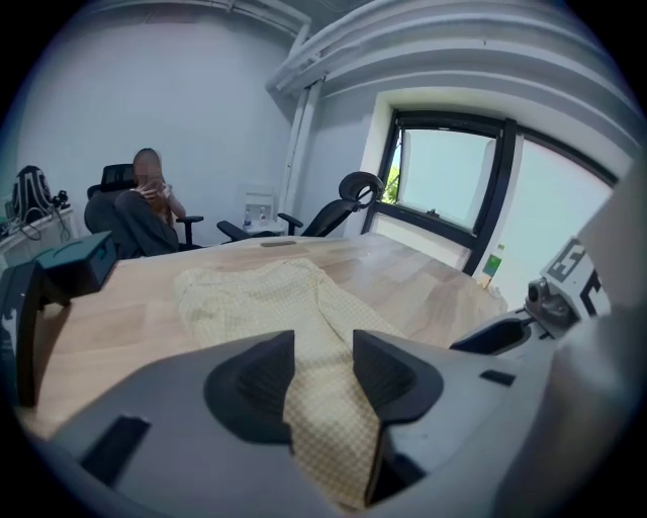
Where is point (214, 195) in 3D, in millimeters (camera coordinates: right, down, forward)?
(-1114, -637, 1296)

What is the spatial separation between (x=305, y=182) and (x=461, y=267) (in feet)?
5.242

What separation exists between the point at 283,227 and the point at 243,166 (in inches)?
30.94

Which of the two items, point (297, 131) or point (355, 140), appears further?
point (297, 131)

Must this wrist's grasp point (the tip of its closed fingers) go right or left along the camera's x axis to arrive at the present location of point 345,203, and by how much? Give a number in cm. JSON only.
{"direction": "right", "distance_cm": 7.8}

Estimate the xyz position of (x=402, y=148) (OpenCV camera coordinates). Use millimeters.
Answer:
(711, -991, 1106)

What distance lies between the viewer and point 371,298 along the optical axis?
28.8 centimetres

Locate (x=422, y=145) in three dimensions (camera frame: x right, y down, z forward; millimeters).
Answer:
(853, -983, 1006)

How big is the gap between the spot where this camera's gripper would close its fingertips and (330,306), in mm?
114

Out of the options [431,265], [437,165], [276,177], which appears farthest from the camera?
[276,177]

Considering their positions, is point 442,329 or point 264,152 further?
point 264,152

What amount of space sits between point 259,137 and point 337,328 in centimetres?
188.0

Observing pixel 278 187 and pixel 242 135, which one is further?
pixel 278 187

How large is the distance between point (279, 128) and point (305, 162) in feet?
1.669

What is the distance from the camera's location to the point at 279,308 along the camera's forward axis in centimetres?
19.3

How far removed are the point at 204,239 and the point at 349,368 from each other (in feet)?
6.119

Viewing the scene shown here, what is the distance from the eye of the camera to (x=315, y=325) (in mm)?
182

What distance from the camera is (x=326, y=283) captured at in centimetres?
26.9

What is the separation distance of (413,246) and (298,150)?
4.399 ft

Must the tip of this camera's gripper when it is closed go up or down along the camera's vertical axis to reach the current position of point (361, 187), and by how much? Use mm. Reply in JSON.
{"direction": "up", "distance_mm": 394}

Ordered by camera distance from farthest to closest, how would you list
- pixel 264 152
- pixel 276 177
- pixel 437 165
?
pixel 276 177, pixel 264 152, pixel 437 165

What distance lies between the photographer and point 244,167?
1346mm

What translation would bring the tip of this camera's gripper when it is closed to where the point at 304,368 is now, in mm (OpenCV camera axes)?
(-26, 53, 17)

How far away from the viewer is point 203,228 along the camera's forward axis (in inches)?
53.32

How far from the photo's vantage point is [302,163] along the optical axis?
1.430 metres

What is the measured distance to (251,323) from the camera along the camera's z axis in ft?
0.507

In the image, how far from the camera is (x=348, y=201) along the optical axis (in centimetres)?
60.8
